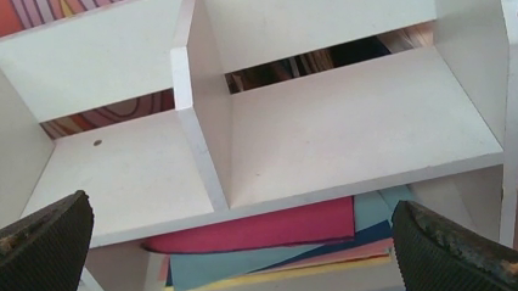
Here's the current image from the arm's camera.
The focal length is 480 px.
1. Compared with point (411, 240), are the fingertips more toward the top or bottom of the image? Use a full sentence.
The fingertips are nearer the top of the image than point (411, 240).
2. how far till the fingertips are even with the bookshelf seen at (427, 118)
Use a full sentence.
The approach-axis offset between the TCP and the bookshelf seen at (427, 118) is 16.1 cm.
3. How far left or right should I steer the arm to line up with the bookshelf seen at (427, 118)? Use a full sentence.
The off-center distance of the bookshelf seen at (427, 118) from the gripper centerline is 13.2 cm to the right.
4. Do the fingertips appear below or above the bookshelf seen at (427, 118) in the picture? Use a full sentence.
The fingertips appear below the bookshelf seen at (427, 118) in the picture.
